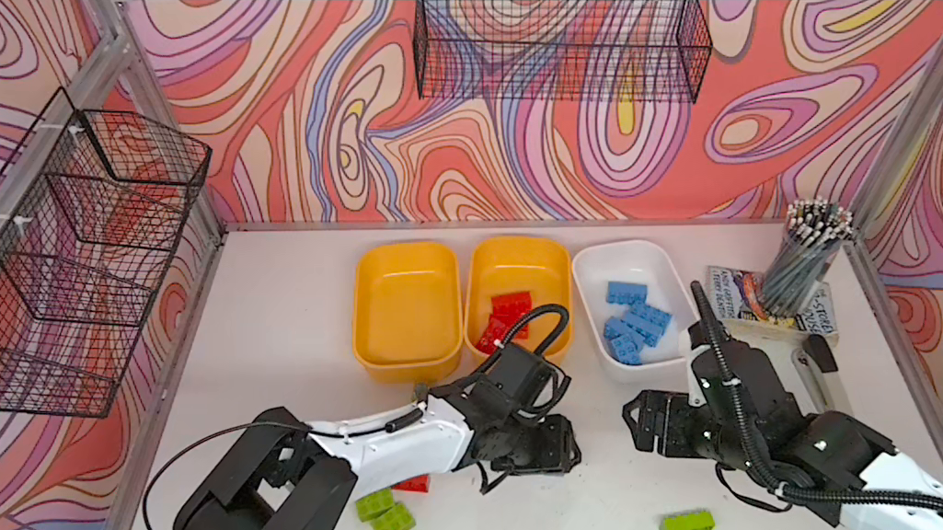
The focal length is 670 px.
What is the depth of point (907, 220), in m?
1.149
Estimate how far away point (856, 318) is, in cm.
111.7
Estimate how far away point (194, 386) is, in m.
1.050
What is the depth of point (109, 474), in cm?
95.5
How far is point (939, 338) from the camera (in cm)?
105.7
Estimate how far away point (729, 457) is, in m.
0.646
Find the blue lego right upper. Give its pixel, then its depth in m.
(615, 289), 1.112 m
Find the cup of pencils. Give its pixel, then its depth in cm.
(818, 227), 96.6 cm
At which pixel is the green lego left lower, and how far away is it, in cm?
(397, 520), 87.0 cm
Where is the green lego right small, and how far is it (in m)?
(697, 522), 0.865 m
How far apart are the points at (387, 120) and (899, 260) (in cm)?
91.1
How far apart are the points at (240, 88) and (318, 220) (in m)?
0.290
